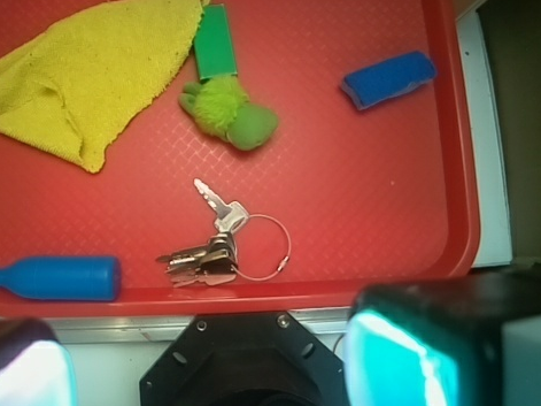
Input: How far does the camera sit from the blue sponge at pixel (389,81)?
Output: 12.9 inches
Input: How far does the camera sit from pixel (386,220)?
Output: 13.1 inches
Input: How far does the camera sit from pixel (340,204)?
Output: 12.8 inches
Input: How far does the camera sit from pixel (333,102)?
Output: 13.1 inches
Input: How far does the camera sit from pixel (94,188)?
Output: 11.6 inches
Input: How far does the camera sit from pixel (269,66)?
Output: 12.9 inches
